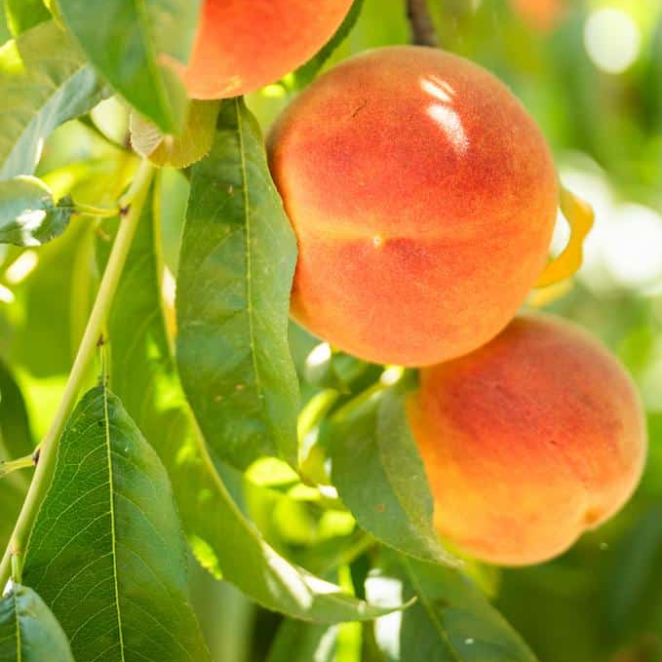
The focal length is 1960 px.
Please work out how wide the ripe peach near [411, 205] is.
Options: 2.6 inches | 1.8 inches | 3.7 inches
2.6 inches

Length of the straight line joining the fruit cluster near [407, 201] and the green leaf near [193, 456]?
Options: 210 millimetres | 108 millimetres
108 millimetres

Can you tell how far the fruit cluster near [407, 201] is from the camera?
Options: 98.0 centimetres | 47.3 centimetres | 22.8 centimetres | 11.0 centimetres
47.3 centimetres

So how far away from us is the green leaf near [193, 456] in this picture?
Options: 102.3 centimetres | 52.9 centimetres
52.9 centimetres

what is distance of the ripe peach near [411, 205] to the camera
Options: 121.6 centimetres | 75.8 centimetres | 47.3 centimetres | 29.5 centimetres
47.3 centimetres

